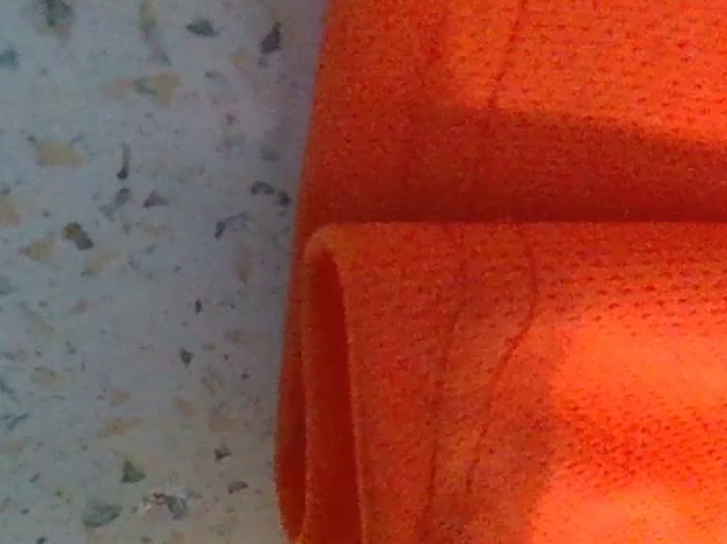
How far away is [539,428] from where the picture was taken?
8.4 centimetres

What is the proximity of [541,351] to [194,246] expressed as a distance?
0.118ft

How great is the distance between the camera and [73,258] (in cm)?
7.9

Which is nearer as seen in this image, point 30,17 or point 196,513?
point 30,17

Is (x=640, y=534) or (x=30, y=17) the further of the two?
(x=640, y=534)

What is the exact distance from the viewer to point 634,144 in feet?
0.278

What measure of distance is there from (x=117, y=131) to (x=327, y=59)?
0.020 metres

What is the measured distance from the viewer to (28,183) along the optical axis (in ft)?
0.250

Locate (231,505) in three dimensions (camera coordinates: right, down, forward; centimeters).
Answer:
(-1.5, 2.7, 9.3)

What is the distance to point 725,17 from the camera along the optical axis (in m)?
0.082

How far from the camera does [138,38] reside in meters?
0.074

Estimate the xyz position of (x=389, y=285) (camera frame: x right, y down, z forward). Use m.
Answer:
(0.002, 0.001, 0.073)

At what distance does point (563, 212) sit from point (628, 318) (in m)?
0.014

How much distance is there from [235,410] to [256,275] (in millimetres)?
16

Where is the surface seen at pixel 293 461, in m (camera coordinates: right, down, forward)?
(-0.008, 0.021, 0.088)

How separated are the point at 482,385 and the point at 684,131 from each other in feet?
0.114

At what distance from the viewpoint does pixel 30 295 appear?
0.261 ft

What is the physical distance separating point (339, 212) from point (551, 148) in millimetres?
23

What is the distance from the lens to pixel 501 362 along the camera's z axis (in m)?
0.079

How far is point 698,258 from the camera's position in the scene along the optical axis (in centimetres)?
8.1
